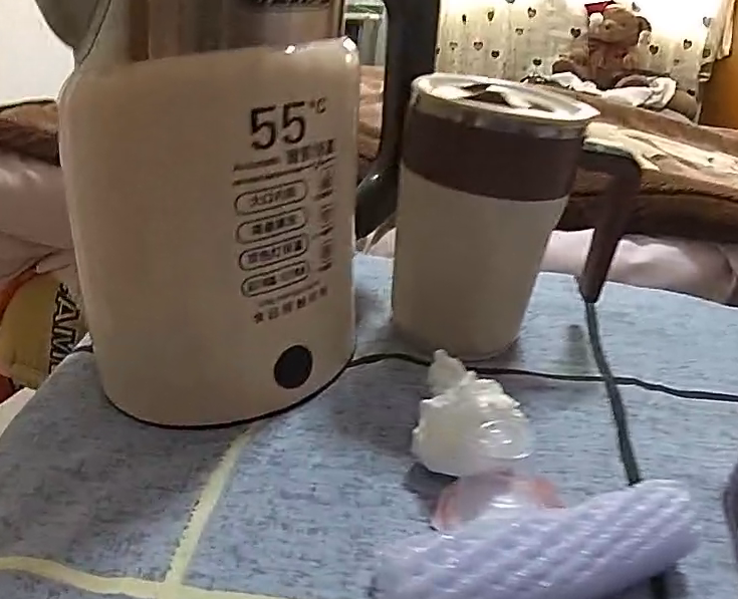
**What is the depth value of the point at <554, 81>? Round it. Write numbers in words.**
Ninety inches.

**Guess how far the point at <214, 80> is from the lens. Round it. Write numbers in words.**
Eight inches.

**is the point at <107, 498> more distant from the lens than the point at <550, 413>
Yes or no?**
No.

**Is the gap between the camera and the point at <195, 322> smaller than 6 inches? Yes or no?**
No.

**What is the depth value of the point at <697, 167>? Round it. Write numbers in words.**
Forty-eight inches.

